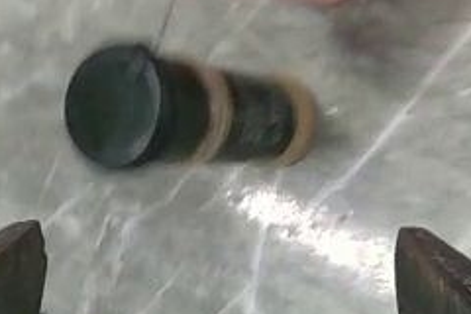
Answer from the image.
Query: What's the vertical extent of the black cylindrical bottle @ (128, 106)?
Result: 4.2 inches.
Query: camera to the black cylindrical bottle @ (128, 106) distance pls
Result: 8.9 inches.
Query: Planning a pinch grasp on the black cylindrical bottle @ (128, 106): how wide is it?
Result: 1.2 inches.
